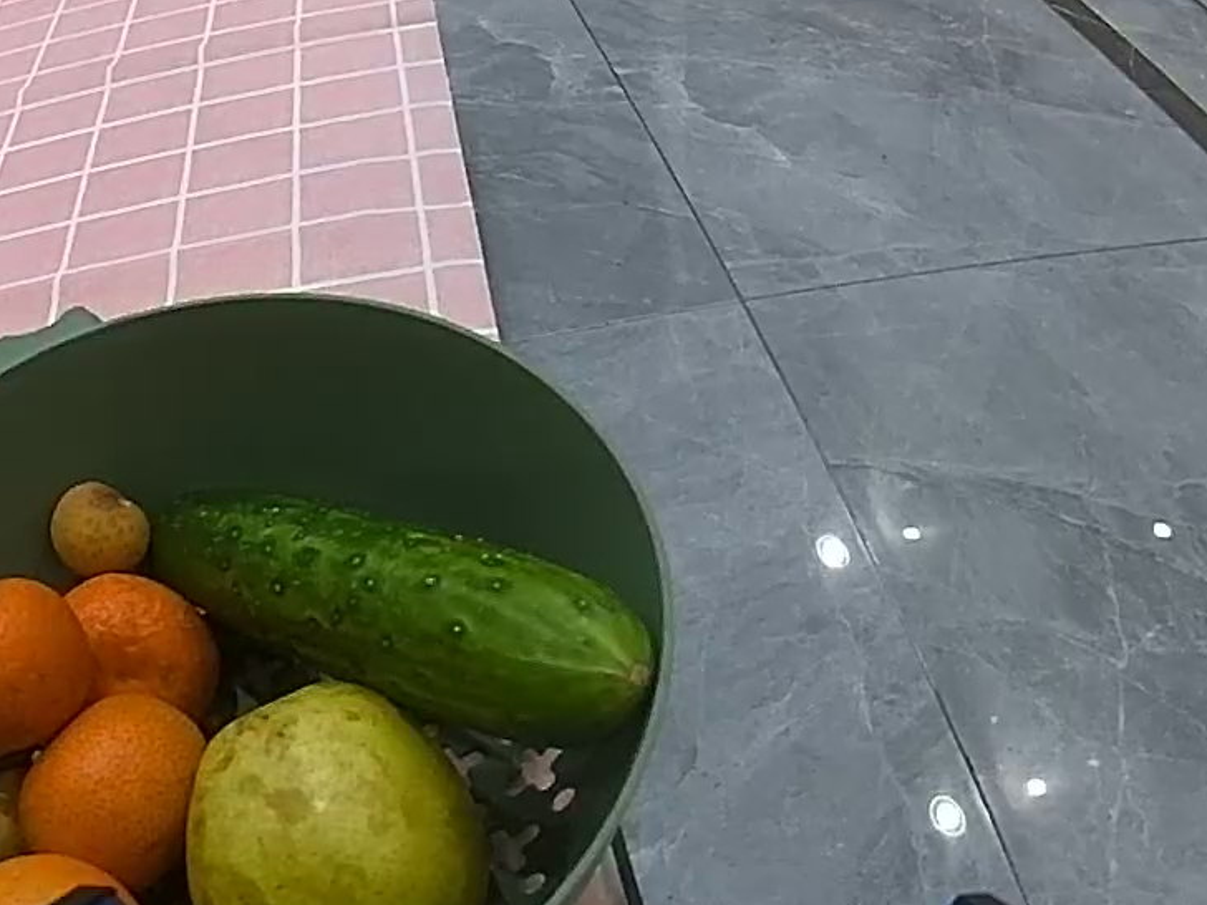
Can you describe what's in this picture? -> A green bowl holding a cucumber, several orange citrus fruits, a yellowish-green fruit and a small round brown fruit sits beside a pink checked cloth and shiny grey tiles.
The cucumber at x=400, y=612: how wide? -> ~1.4 in
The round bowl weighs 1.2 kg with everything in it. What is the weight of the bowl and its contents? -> 1.2 kg
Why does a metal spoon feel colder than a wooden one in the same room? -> Metal conducts heat away from your hand faster than wood does.
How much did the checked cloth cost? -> I can't tell its price from the photo.
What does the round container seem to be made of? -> It looks like it's made of plastic.
